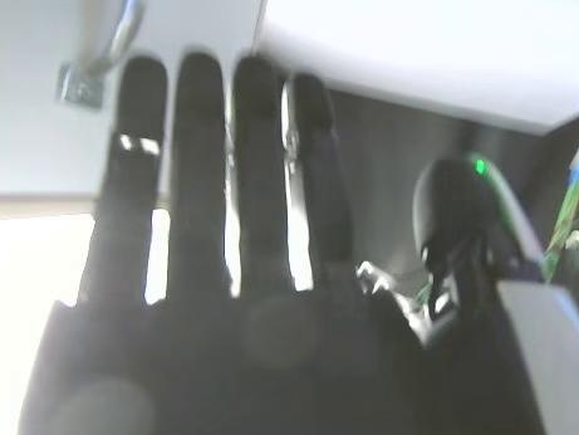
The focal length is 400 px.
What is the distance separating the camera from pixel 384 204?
0.878 meters

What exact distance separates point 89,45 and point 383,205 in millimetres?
717

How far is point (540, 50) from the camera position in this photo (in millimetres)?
419

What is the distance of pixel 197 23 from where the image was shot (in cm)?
33.0

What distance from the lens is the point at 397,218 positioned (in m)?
0.870

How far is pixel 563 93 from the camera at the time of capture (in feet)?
1.663

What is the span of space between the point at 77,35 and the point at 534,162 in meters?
0.809

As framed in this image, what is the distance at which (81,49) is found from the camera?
0.786ft

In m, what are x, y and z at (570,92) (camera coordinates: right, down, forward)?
(0.372, -0.168, 0.493)

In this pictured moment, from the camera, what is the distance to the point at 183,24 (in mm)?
316

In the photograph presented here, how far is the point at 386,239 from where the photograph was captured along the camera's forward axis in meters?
0.878

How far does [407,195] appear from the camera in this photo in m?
0.862

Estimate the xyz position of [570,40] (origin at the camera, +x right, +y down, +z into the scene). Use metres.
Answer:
(0.282, -0.180, 0.375)

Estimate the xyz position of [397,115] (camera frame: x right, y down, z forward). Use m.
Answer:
(0.234, -0.222, 0.863)
